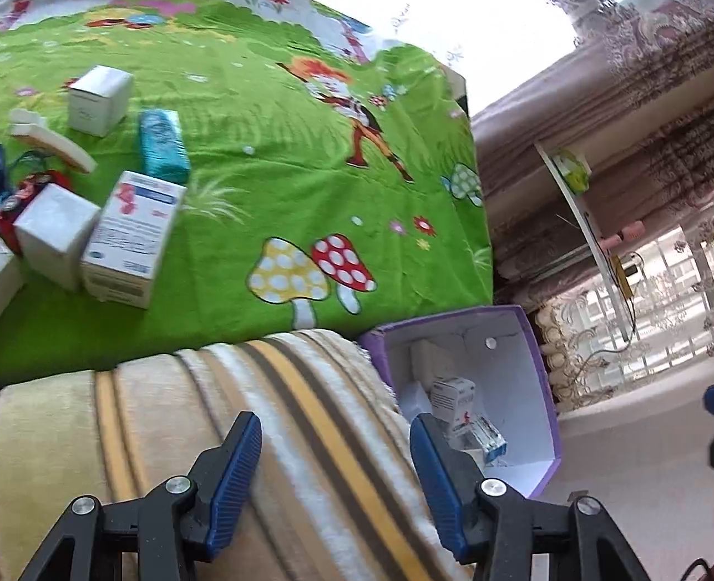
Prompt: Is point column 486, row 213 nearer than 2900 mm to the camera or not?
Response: Yes.

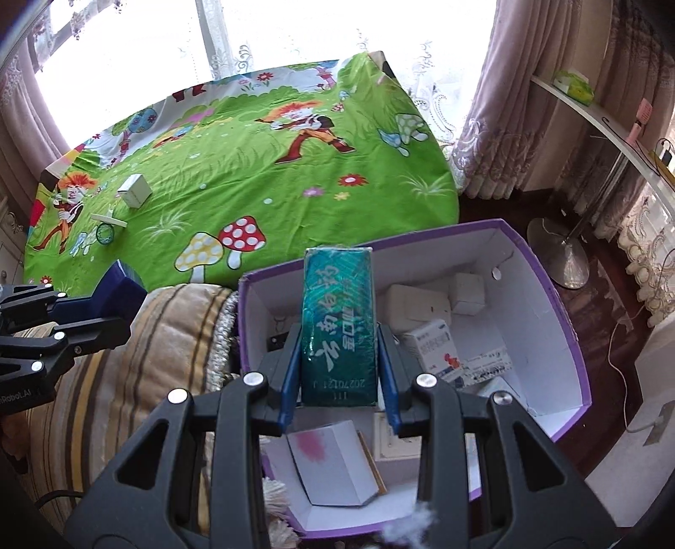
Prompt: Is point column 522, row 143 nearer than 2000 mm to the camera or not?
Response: Yes.

